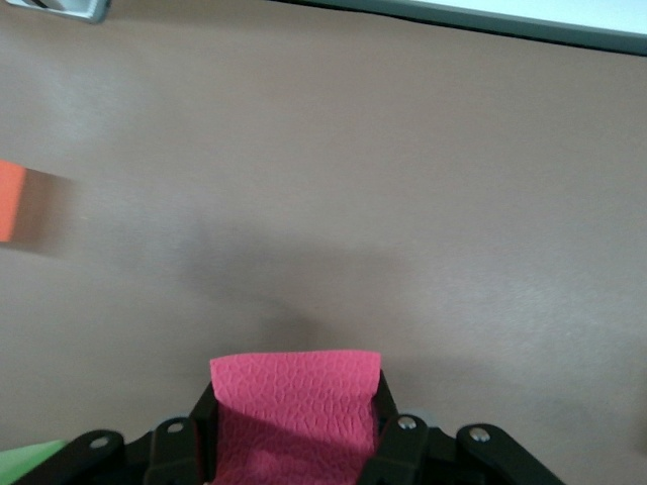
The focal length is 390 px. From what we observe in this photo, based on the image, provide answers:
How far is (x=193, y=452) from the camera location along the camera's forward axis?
0.324 feet

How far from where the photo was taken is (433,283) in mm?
249

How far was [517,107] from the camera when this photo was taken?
0.827 feet

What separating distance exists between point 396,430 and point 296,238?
0.559 ft

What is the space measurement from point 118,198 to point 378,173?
19.2cm

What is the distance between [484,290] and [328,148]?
0.139 m

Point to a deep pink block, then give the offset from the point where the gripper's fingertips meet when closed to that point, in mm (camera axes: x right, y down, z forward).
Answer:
(294, 399), offset (0, -8, -35)

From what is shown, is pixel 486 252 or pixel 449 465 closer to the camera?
pixel 449 465

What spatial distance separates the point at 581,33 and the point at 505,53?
55 millimetres

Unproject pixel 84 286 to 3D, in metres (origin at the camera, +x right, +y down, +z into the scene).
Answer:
(-0.179, 0.031, 0.287)

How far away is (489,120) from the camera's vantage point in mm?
254

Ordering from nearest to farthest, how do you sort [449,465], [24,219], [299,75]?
[449,465], [299,75], [24,219]

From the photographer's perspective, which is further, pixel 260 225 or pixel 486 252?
pixel 260 225

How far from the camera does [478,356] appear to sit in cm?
24.1

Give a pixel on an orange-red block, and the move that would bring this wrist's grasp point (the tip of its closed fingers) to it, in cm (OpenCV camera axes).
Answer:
(9, 200), offset (-23.1, -9.3, 13.3)

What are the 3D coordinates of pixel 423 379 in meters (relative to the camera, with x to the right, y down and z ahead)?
(0.061, 0.085, 0.244)

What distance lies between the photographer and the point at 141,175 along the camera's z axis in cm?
28.9

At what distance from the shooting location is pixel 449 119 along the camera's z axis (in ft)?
0.847

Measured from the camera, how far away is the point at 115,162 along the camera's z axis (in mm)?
294
